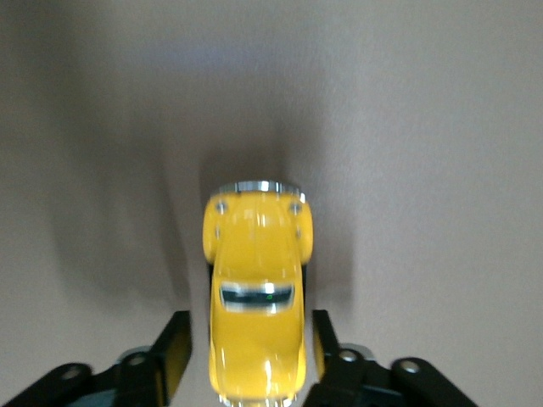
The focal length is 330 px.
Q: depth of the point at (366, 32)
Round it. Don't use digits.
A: Five inches.
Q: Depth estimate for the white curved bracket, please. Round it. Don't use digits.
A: Not in this picture.
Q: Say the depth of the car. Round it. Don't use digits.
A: Five inches.
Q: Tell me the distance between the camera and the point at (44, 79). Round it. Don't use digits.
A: Five inches.
